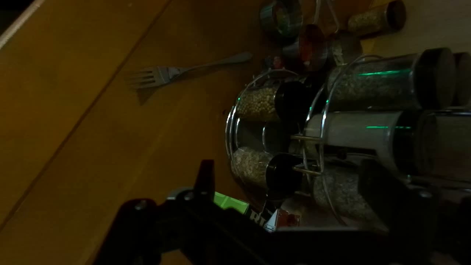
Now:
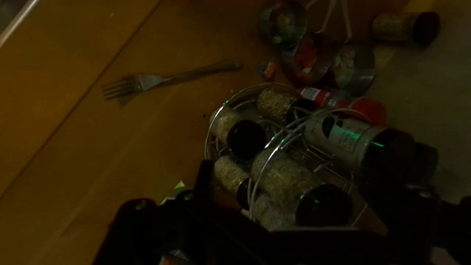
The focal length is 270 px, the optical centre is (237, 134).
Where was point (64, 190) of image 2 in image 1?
[81, 210]
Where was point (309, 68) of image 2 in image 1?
[308, 61]
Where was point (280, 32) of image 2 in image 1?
[280, 26]
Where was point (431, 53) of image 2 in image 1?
[406, 34]
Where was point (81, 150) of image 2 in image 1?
[101, 156]
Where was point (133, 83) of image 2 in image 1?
[154, 75]
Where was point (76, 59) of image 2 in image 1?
[95, 49]
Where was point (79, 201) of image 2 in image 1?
[98, 225]
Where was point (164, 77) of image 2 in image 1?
[183, 70]
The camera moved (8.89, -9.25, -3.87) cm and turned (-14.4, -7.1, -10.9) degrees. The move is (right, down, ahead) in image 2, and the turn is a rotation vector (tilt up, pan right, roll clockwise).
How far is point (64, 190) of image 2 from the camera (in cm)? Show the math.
Match in image 1: (81, 210)
Lens distortion: small
Corrected for the turn = (81, 210) rotated by (14.4, 7.1, 10.9) degrees = (122, 113)
Parallax in y = 113 − 190 = -77 px
Pixels from centre = 113 − 134 = -21 px
Depth = (focal length × move down − pixels from centre × move ahead) / parallax = (270 × (-9.25) − (-21) × (-3.87)) / (-77) = (-2497.5 − 81.27) / (-77) = -2578.77 / (-77) = 33.5 cm
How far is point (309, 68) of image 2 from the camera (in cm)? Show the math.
Match in image 1: (308, 61)
Lens distortion: small
Corrected for the turn = (308, 61) rotated by (14.4, 7.1, 10.9) degrees = (377, -3)
Parallax in y = -3 − 68 = -71 px
Pixels from centre = -3 − 134 = -137 px
Depth = (focal length × move down − pixels from centre × move ahead) / parallax = (270 × (-9.25) − (-137) × (-3.87)) / (-71) = (-2497.5 − 530.19) / (-71) = -3027.69 / (-71) = 42.6 cm
